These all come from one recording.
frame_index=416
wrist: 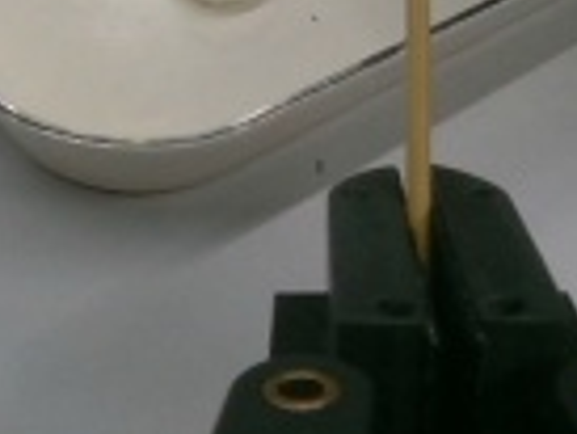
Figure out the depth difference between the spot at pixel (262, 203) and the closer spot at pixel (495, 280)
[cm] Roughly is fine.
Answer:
Around 7 cm.
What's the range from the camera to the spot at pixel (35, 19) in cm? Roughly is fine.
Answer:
Around 17 cm.
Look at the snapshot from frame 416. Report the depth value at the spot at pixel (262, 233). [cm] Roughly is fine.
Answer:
Around 15 cm.
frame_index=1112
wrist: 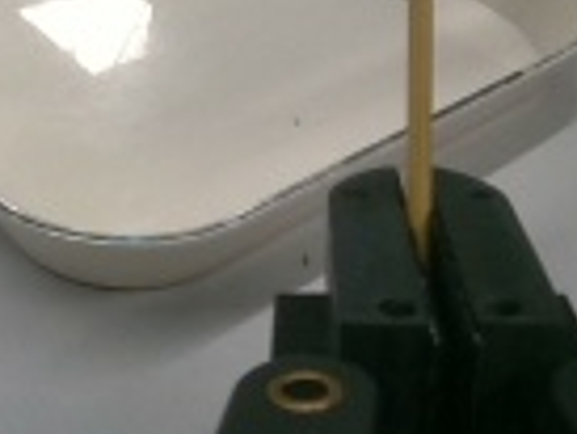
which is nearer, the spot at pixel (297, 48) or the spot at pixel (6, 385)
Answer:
The spot at pixel (6, 385).
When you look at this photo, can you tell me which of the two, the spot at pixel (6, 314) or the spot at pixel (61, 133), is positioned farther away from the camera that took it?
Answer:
The spot at pixel (61, 133).
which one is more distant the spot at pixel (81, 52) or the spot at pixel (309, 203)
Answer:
The spot at pixel (81, 52).
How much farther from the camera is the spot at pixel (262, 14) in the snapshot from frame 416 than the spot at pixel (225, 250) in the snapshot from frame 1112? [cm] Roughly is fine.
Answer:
3 cm.
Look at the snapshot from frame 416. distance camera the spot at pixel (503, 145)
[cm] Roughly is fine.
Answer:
Around 17 cm.
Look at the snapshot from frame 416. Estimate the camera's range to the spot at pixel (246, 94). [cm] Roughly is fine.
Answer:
Around 16 cm.
